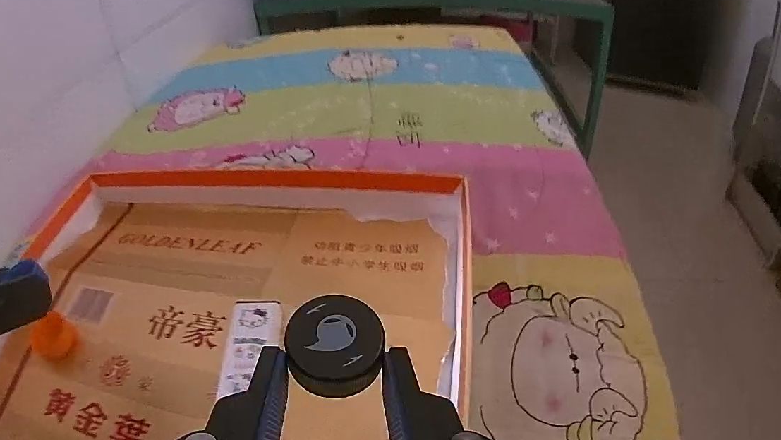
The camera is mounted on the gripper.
Operator: From the camera's point of view, does the cartoon-print cloth located at 566,380 need to move closer or farther to get to the black round lid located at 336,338?
Robot: Closer.
Operator: The black round lid wider than 0.7 inches? Write 1 for yes and 0 for no.
Robot: 1
Operator: I need the cartoon-print cloth located at 566,380 at the black round lid. Do I move it left or right in the picture?
Robot: Left.
